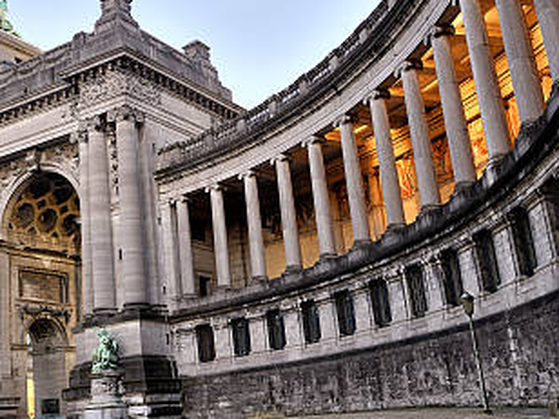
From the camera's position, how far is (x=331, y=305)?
31.6m

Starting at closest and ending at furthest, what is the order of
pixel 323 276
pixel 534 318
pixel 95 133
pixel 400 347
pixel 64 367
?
1. pixel 534 318
2. pixel 400 347
3. pixel 323 276
4. pixel 95 133
5. pixel 64 367

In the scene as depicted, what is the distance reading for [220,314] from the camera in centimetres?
3597

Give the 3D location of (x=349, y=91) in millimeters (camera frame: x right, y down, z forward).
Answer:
(2837, -4818, 31527)

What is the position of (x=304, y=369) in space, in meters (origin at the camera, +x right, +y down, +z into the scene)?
(0.96, 6.40, 31.65)

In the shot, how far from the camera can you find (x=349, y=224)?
4251 cm

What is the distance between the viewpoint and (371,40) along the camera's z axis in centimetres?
2890

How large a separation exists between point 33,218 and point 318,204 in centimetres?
1993

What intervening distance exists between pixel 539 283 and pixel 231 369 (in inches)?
771

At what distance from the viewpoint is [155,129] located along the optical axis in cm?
3875

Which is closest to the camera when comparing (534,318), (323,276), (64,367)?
(534,318)

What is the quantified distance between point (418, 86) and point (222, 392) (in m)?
16.4

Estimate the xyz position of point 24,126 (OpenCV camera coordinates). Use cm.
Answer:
(-1380, -451, 4117)

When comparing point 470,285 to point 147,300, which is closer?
point 470,285

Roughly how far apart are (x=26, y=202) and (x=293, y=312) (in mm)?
19203

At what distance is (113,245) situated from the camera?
3672 centimetres

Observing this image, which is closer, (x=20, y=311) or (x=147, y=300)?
(x=147, y=300)

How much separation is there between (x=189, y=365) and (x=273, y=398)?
5345mm

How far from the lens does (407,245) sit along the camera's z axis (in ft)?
87.2

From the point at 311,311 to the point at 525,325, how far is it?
50.2 feet

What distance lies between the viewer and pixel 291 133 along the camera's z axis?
114 ft

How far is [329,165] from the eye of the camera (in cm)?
4097

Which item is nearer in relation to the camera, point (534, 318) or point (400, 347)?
point (534, 318)
